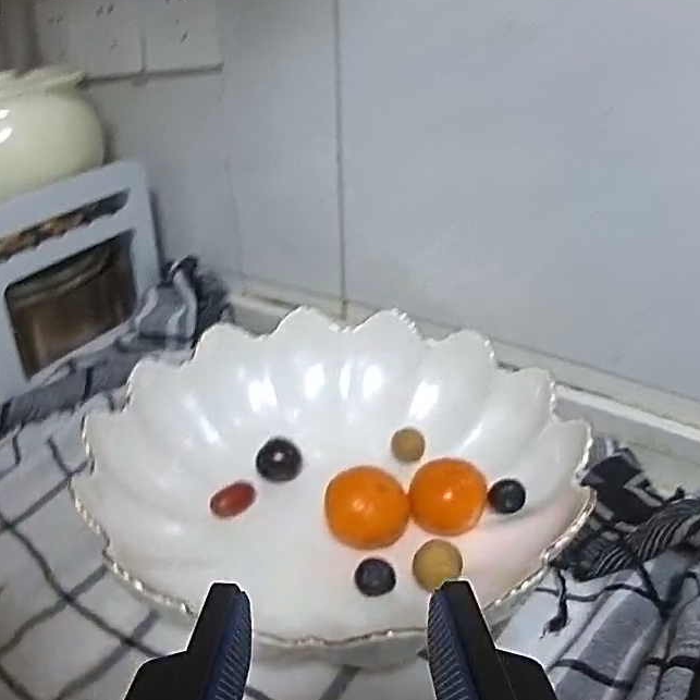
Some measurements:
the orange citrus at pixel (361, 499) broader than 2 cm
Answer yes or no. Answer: Yes
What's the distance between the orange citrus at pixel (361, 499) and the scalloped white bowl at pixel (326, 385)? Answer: 13.2 cm
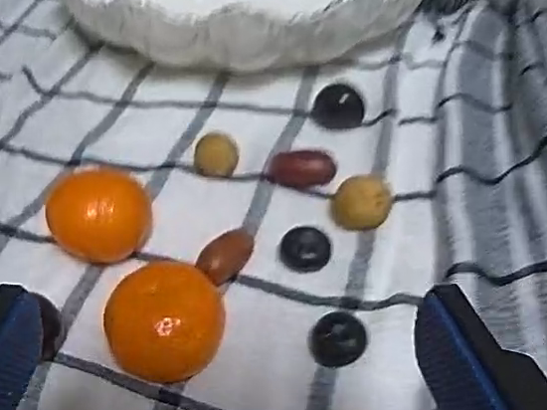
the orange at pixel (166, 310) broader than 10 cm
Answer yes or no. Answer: No
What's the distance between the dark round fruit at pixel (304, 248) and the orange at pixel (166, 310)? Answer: 7.2 cm
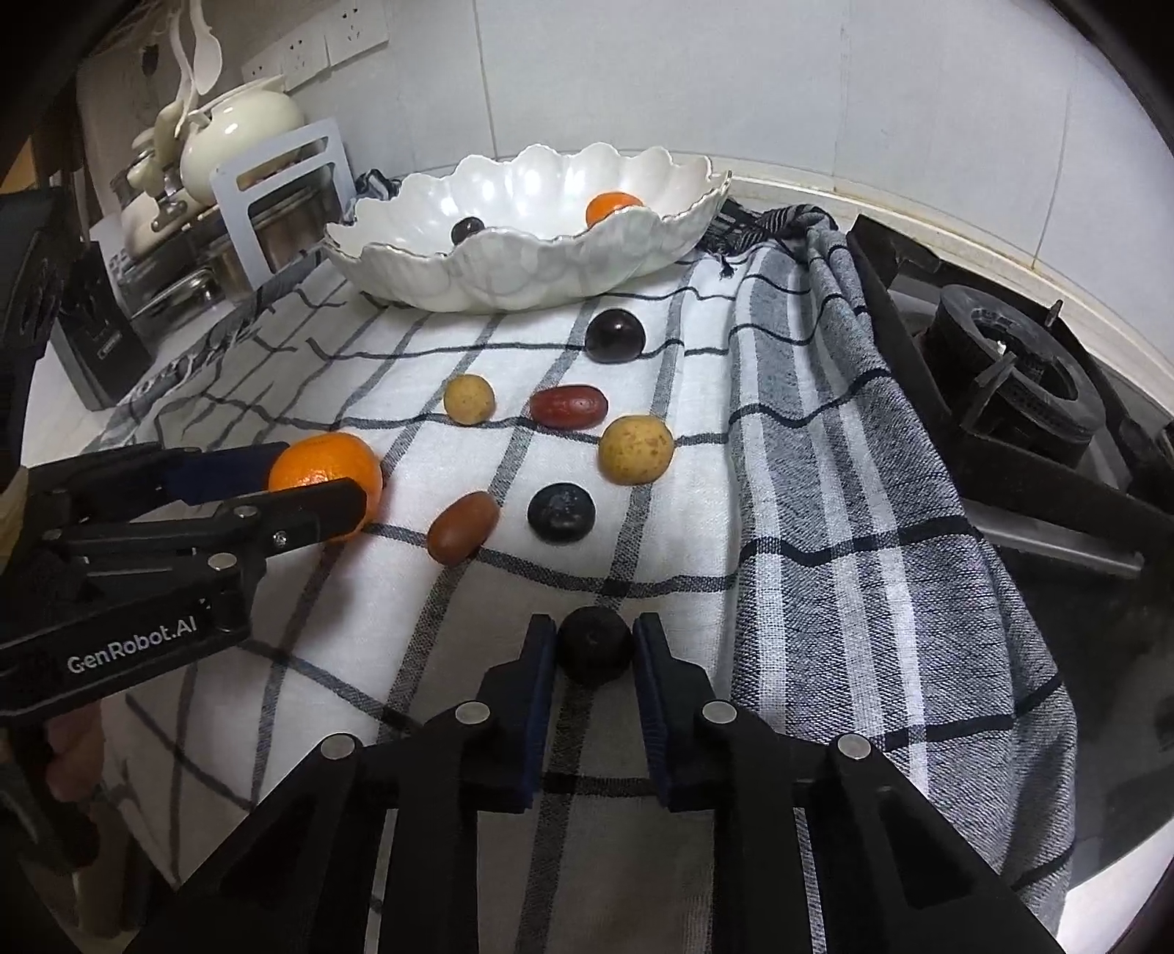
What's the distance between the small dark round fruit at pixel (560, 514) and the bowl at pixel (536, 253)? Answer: 12.3 cm
